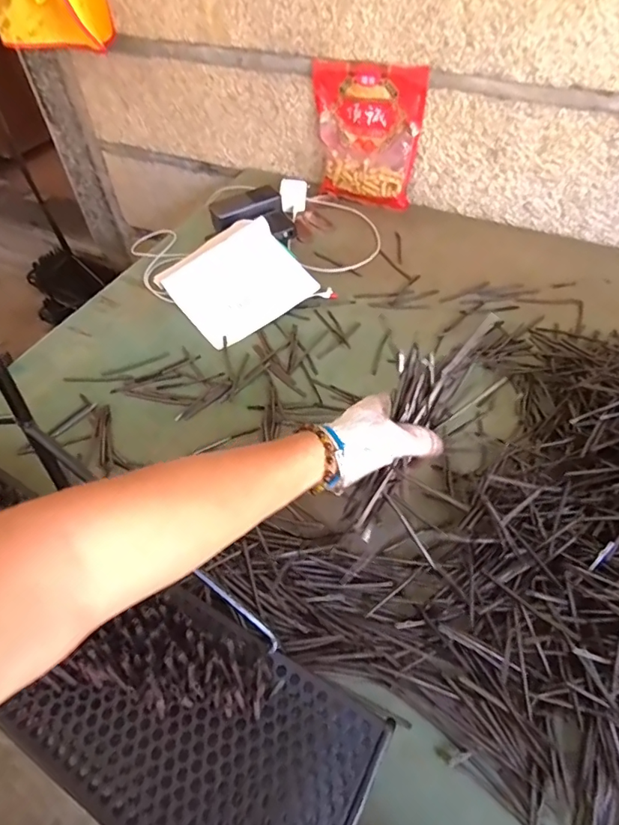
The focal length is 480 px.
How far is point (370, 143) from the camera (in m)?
0.861
